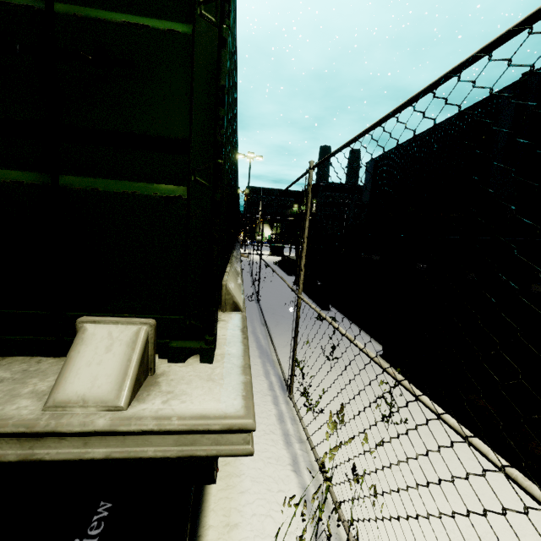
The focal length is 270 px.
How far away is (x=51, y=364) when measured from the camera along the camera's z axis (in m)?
1.25

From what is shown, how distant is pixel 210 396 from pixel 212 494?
1636mm

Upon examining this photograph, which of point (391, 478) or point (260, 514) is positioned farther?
point (391, 478)

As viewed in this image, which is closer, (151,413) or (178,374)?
(151,413)

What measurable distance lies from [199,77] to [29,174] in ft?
2.92

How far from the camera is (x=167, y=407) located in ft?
3.33

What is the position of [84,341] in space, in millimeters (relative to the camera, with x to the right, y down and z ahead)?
(-756, 287, 1102)

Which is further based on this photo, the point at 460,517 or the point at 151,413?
the point at 460,517

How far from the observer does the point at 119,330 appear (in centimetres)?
115

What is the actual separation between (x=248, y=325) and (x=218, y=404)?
17.3 feet

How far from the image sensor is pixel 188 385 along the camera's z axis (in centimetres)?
116

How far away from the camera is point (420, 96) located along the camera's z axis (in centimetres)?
146

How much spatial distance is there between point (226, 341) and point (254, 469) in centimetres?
154

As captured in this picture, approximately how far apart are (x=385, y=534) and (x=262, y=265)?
17.3m

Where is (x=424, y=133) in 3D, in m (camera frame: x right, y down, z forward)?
(6.02, -5.32, 10.55)

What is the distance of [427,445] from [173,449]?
3.34 meters

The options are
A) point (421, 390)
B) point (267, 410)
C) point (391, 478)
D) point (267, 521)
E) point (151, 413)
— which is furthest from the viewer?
point (421, 390)

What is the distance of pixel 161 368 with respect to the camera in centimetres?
129

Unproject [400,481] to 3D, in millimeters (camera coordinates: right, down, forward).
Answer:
(1246, 2025, 2598)

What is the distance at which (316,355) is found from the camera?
525 centimetres

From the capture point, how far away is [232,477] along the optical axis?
229 cm

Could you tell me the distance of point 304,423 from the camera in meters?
3.32

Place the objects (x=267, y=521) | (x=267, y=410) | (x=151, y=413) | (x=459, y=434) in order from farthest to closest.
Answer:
(x=267, y=410), (x=267, y=521), (x=459, y=434), (x=151, y=413)
